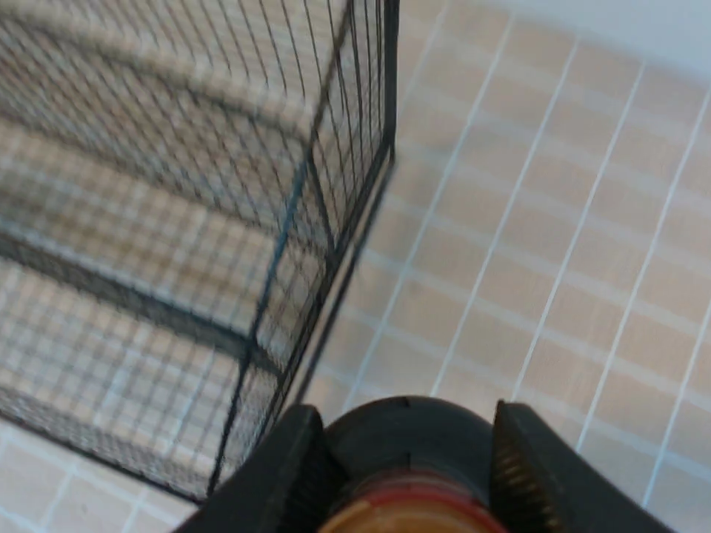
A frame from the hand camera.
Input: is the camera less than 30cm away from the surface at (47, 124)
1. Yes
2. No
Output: 2
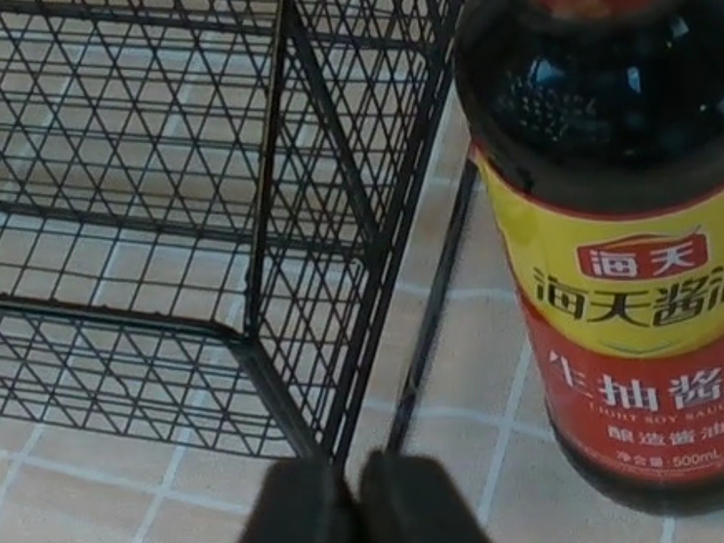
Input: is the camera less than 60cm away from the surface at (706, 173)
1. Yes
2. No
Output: 1
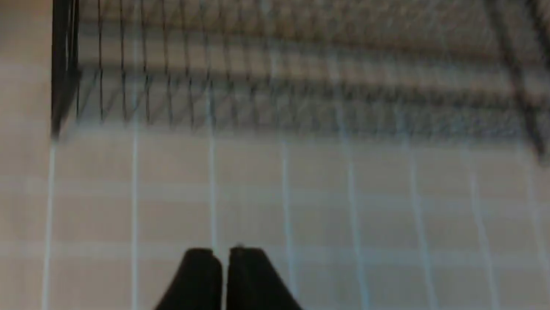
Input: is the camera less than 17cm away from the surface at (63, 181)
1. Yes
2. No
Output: 2
